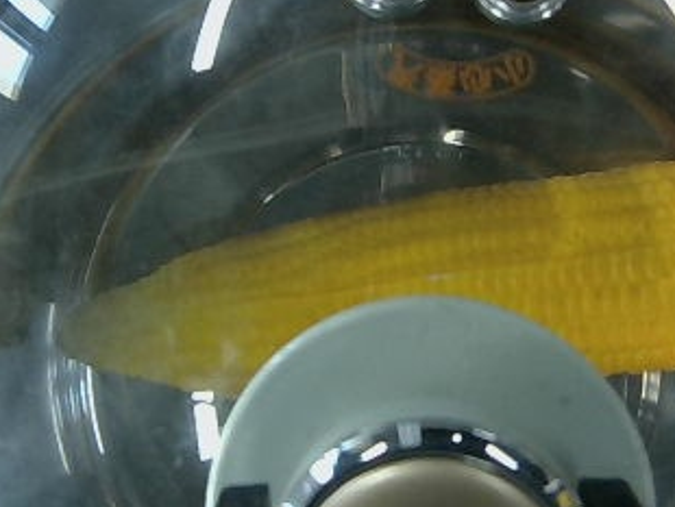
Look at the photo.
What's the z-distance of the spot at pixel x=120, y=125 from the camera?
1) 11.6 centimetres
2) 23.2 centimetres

2)

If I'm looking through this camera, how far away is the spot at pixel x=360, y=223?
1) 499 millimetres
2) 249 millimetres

2)

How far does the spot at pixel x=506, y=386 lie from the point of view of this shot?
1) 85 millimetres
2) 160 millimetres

2)

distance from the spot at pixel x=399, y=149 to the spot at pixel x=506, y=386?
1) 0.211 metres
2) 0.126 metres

2)

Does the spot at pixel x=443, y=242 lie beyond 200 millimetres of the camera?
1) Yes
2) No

1)

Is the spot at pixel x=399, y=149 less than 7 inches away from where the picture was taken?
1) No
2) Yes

1)

